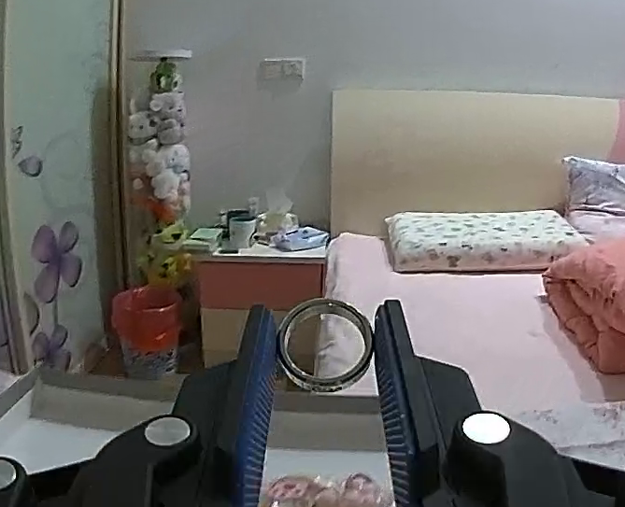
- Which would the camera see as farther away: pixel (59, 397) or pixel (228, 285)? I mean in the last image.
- Pixel (228, 285) is further away.
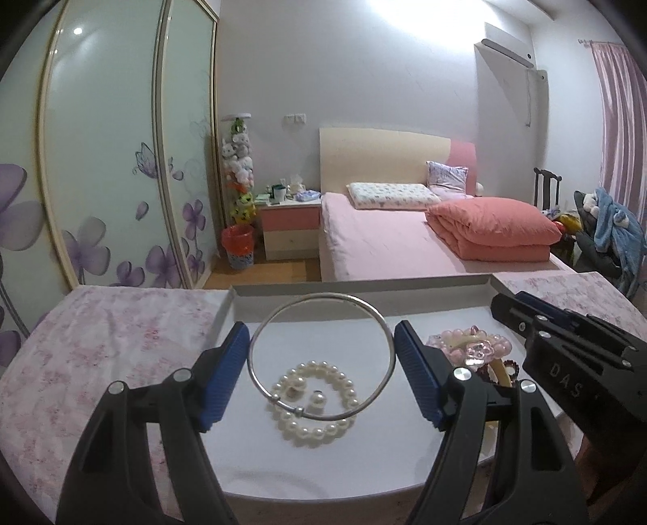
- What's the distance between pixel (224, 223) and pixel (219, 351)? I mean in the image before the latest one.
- Approximately 51 cm.
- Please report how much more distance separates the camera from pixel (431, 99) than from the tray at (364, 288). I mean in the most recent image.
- by 143 cm
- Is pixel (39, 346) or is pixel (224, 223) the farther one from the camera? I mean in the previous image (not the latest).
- Pixel (224, 223) lies farther out.
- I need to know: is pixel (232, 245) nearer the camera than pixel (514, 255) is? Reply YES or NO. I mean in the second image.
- NO
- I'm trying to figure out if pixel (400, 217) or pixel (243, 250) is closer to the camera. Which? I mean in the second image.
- Pixel (400, 217) is closer to the camera.
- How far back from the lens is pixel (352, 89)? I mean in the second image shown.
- Somewhere near 168 cm.
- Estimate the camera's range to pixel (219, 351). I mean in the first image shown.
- The depth is 208 cm.
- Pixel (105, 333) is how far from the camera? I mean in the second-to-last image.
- Depth: 222 cm.
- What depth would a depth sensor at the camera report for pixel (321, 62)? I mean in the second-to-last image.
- It's 217 cm away.
